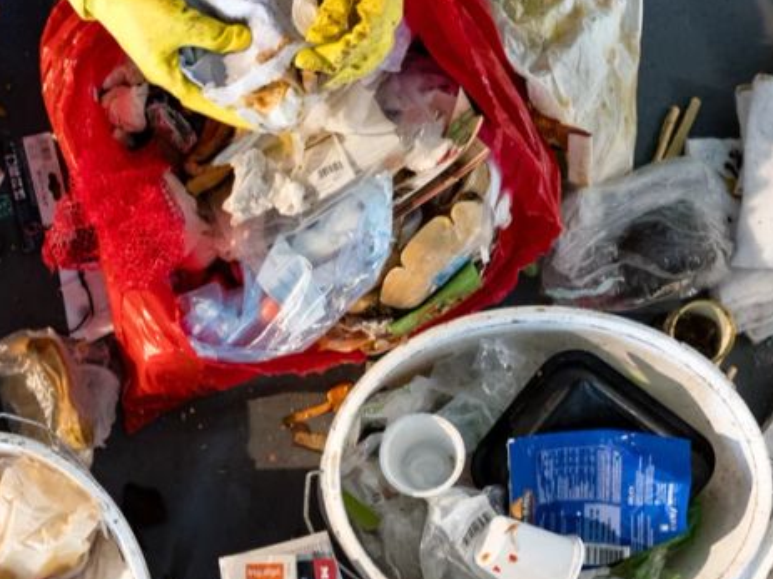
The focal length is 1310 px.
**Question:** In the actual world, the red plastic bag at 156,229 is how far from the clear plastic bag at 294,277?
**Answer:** Approx. 4 inches

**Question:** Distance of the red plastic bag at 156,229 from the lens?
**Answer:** Approx. 39 inches

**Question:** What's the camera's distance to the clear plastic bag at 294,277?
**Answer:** Approx. 38 inches

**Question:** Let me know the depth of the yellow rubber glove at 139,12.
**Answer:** Approx. 36 inches

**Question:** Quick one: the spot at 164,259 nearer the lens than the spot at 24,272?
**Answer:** Yep

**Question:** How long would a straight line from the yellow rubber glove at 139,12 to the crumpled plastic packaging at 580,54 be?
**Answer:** Approx. 16 inches

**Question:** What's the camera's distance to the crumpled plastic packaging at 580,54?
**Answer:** Approx. 44 inches

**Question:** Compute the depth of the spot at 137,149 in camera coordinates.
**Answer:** Approx. 41 inches

